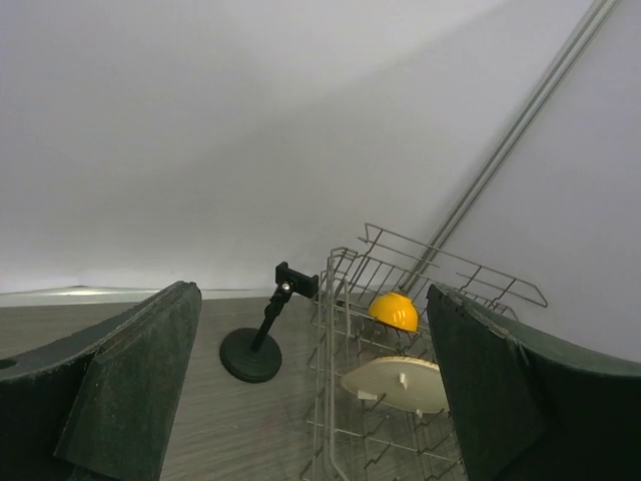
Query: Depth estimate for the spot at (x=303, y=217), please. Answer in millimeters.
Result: 819 millimeters
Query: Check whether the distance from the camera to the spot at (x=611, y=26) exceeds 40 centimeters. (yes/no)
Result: Yes
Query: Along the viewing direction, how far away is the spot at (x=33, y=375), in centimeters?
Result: 6.3 centimeters
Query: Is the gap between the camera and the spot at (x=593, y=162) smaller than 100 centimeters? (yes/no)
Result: Yes
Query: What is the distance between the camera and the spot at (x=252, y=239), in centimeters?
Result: 80.0 centimeters
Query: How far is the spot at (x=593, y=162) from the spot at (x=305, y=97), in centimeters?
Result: 58.8 centimeters
